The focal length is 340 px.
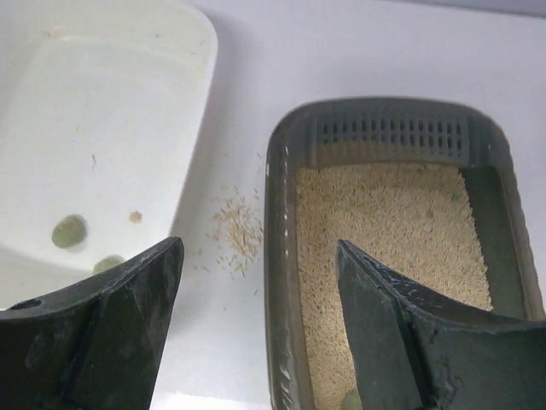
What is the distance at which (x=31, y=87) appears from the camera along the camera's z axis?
42.3 cm

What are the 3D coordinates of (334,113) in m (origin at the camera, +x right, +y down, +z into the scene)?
(0.067, -0.101, 0.357)

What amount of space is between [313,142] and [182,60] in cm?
21.4

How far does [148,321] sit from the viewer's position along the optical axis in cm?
11.3

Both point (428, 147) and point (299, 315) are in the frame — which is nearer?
point (299, 315)

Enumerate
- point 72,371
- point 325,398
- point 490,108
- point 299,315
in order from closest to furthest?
point 72,371, point 299,315, point 325,398, point 490,108

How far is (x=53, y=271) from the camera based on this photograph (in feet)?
1.241

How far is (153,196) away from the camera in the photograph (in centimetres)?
40.0

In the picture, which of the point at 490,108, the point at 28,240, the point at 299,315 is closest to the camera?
the point at 299,315

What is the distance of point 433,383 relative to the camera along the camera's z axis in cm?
6.9

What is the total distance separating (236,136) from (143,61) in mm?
160

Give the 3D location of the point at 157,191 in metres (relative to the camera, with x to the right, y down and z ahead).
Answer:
(-0.138, -0.019, 0.401)

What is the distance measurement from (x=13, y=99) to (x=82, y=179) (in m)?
0.140

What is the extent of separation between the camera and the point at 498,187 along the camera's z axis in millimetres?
347

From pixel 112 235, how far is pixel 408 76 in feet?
1.395

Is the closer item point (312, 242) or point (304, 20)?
point (312, 242)

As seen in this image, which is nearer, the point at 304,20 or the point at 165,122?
the point at 165,122

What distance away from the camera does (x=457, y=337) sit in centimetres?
6.0

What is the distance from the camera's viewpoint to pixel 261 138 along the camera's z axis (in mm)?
420

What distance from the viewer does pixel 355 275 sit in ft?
0.399

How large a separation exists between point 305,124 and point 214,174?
0.424 feet

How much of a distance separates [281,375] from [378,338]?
0.747 feet

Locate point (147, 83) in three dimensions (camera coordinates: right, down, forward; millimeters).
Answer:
(-161, -160, 428)
